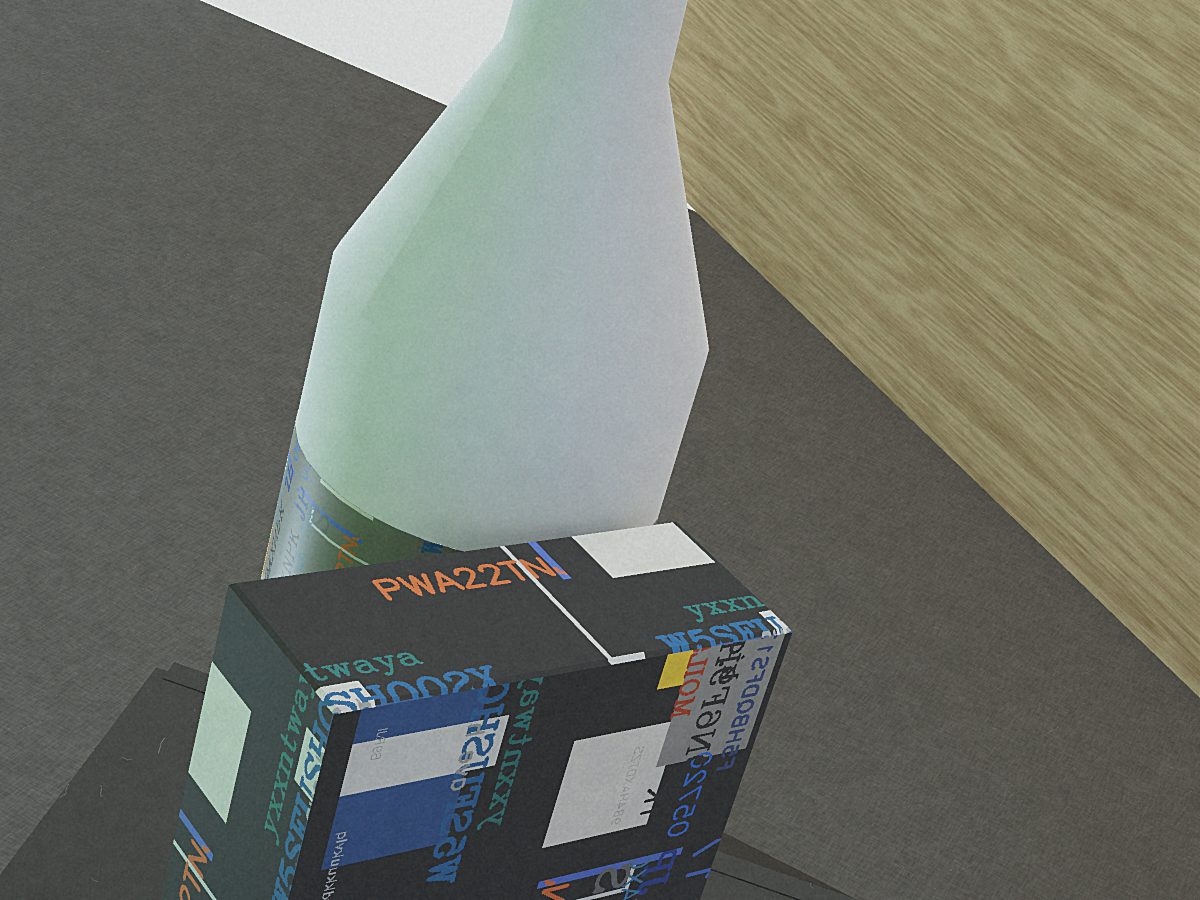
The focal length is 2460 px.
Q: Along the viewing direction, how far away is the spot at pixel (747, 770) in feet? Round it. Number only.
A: 11
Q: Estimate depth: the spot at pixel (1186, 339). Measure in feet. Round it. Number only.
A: 13
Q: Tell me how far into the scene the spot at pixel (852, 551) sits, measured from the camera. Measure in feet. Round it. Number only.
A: 13
